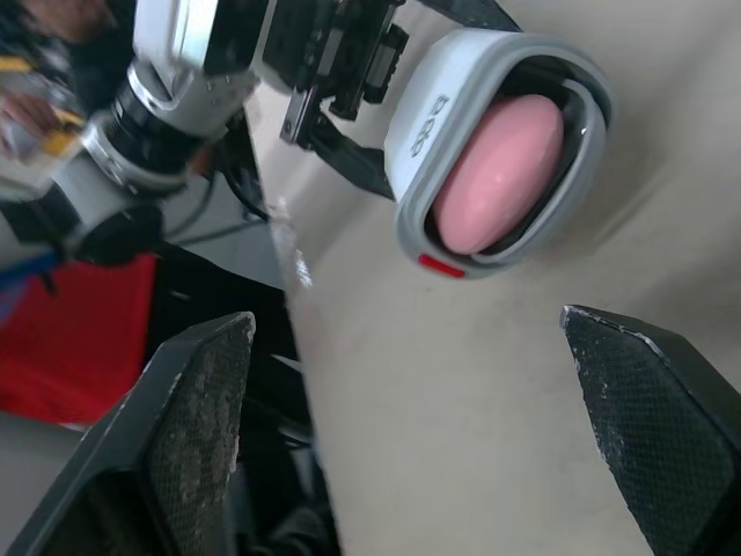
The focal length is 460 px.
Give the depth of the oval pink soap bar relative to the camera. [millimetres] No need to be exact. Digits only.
120

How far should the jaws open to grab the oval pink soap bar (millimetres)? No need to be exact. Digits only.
24

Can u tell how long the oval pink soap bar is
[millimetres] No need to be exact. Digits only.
48

